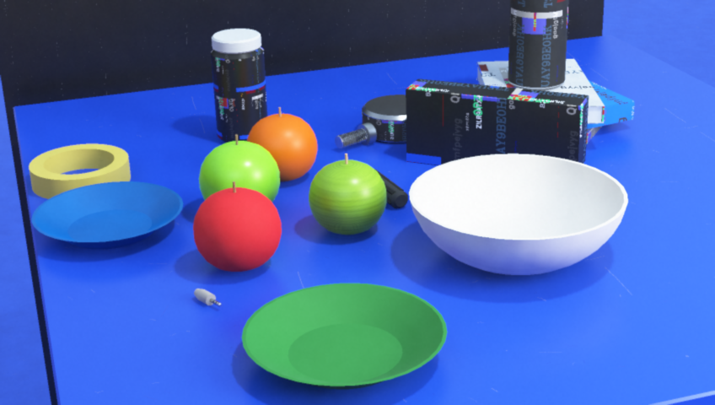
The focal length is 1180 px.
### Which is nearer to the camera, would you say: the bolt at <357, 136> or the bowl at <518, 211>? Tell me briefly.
The bowl, I think.

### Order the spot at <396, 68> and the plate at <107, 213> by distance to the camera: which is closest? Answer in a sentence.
That would be the plate at <107, 213>.

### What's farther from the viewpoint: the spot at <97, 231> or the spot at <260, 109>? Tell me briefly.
The spot at <260, 109>.

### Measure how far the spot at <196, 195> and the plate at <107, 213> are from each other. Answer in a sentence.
It's about 0.10 metres.

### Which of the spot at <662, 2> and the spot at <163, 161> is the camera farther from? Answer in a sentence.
The spot at <662, 2> is further away.

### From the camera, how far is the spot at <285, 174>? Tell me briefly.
Maybe 1.25 metres.

